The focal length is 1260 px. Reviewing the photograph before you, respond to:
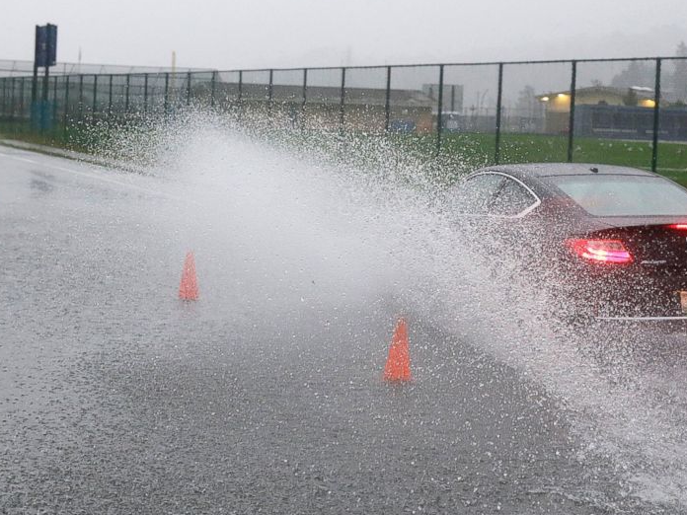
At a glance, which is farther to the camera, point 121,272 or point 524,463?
point 121,272

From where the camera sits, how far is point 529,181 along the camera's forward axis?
10.1 meters

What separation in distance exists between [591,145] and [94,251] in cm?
1067

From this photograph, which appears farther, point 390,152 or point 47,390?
point 390,152

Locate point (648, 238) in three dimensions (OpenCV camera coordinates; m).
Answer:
(2.14, -0.13, 8.88)

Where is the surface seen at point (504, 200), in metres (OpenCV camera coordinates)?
(1.31, -0.46, 10.26)

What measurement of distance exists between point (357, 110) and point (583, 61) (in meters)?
9.42

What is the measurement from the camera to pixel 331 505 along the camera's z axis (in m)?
5.56

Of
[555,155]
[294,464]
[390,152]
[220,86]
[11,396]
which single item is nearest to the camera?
[294,464]

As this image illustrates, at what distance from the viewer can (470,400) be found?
7.63 m

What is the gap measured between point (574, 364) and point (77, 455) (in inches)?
148

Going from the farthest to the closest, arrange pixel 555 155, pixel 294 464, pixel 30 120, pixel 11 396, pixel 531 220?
pixel 30 120 > pixel 555 155 > pixel 531 220 > pixel 11 396 > pixel 294 464

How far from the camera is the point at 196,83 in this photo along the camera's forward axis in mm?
39519

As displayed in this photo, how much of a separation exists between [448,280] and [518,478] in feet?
18.7

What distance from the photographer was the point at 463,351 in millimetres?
9170

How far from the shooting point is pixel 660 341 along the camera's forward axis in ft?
31.6

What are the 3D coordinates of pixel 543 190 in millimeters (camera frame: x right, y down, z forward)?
(1552, -517, 9816)

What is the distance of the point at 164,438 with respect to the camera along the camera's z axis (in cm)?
665

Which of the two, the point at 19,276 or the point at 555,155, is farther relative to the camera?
the point at 555,155

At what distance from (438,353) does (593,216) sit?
1.52 meters

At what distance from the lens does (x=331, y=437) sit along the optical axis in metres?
6.72

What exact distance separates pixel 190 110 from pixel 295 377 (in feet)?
103

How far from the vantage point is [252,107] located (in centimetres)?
3466
